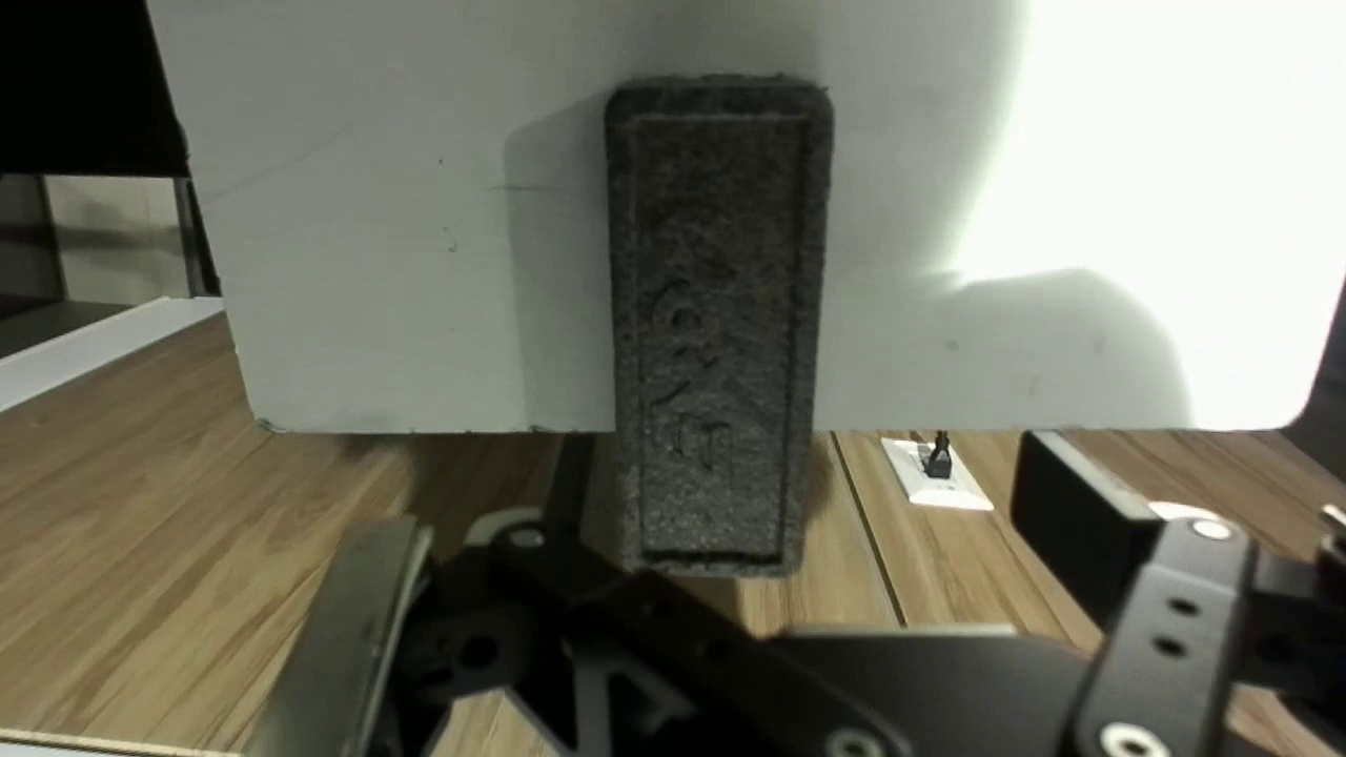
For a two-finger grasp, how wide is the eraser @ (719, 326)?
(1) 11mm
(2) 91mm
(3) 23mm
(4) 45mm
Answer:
4
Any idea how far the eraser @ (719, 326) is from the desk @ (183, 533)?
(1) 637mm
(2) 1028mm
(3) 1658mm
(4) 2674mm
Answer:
1
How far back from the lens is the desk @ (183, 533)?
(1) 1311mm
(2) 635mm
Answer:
2
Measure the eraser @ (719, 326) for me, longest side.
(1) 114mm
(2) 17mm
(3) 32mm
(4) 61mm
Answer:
1
